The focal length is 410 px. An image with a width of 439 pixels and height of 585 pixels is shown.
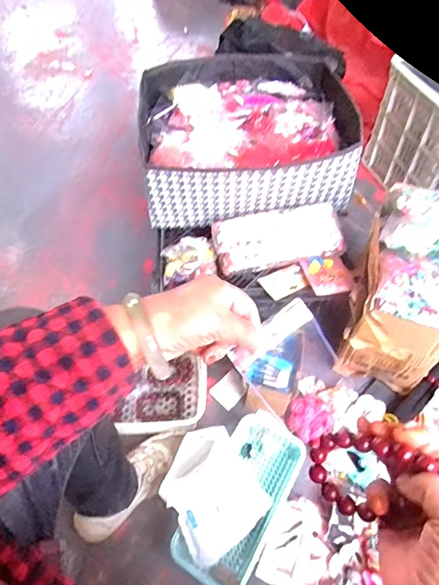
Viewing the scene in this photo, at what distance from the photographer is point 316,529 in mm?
684

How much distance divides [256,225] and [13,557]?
58.8 centimetres

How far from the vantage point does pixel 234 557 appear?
67.9 cm

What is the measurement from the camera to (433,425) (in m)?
0.789

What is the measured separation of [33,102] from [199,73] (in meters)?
0.873

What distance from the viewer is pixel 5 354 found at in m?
0.291

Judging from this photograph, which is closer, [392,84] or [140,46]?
[392,84]

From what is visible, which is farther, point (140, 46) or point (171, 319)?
point (140, 46)

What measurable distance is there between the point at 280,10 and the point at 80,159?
110.4 centimetres

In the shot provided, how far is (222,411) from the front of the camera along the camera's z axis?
83.9cm

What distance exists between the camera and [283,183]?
735 mm

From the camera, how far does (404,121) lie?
104.2 centimetres

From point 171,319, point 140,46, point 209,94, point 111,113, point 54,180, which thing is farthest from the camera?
point 140,46

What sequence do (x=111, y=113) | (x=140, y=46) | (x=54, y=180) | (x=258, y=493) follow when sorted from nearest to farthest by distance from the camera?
(x=258, y=493)
(x=54, y=180)
(x=111, y=113)
(x=140, y=46)

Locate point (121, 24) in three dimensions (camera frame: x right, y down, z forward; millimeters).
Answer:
(-424, -1153, 1775)

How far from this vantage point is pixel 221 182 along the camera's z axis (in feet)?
2.341

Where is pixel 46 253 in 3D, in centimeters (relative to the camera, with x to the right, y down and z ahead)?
(-45.3, -10.1, 107.8)

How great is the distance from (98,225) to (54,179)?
22.9 centimetres

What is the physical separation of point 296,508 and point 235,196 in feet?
1.833

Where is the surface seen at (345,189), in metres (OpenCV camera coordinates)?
(0.244, -0.199, 0.798)

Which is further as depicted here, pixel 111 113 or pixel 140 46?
pixel 140 46

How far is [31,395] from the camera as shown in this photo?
28.3cm

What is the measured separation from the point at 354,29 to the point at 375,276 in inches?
51.76
